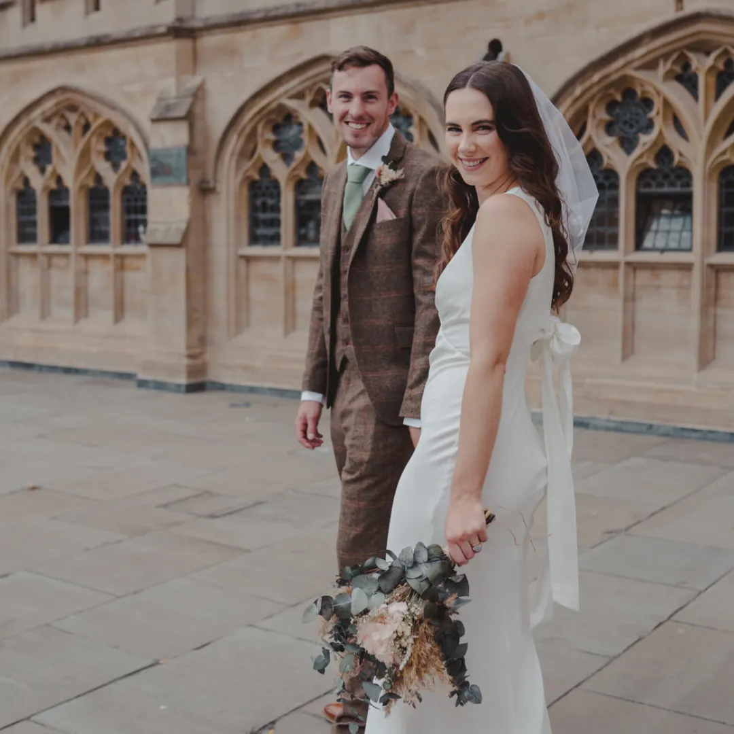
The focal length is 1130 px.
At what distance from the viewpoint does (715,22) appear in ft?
27.4

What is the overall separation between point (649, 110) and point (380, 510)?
6.59 m

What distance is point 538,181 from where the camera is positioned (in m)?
2.51

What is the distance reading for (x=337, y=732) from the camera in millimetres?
3447

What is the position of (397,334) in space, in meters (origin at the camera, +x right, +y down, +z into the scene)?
(0.09, -0.10, 3.36)

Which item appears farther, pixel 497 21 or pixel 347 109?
pixel 497 21

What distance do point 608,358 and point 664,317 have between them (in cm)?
56

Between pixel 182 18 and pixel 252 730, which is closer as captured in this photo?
pixel 252 730

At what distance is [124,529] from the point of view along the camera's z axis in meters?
5.95

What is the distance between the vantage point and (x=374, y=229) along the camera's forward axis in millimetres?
3357

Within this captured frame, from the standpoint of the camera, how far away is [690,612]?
4582 mm

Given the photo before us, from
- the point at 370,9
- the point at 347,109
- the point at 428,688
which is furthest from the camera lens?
the point at 370,9

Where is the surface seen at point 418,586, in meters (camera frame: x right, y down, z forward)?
(0.11, 0.46, 2.37)

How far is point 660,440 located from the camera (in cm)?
863

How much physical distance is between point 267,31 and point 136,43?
1.65m

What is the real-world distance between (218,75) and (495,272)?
934 cm

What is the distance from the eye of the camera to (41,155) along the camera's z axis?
13281 millimetres

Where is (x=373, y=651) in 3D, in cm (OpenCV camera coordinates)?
(1, 59, 236)

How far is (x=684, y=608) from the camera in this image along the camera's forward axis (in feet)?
15.2

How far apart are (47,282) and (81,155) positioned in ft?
5.23

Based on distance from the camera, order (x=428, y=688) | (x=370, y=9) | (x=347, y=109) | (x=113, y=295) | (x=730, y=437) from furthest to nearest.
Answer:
(x=113, y=295) > (x=370, y=9) > (x=730, y=437) > (x=347, y=109) > (x=428, y=688)

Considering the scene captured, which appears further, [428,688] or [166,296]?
[166,296]

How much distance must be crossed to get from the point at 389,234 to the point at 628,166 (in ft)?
20.3
